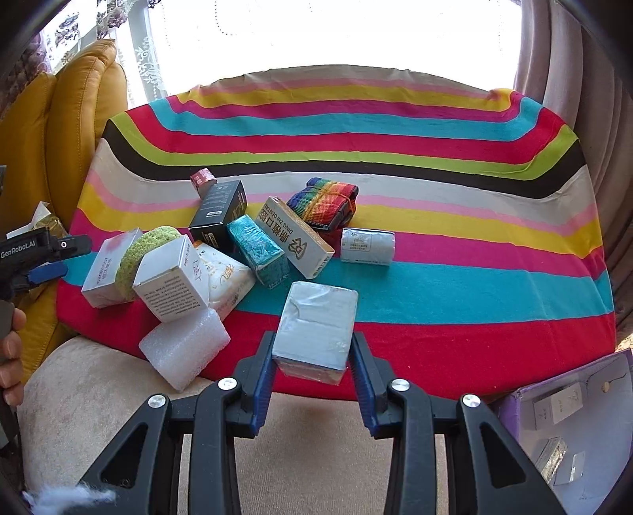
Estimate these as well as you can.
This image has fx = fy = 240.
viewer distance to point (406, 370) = 6.0 inches
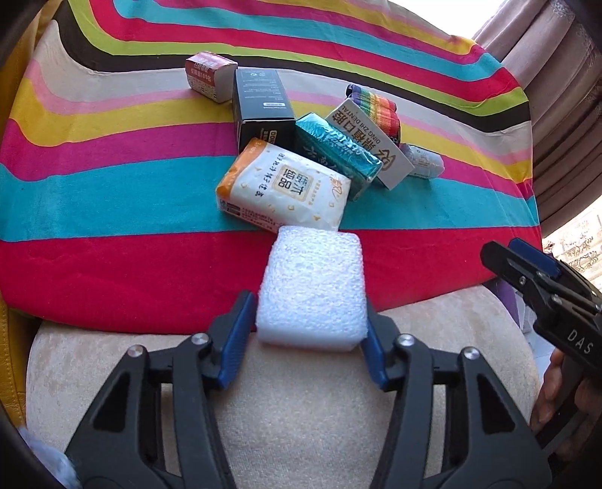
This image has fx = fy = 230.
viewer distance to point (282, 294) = 3.8 inches
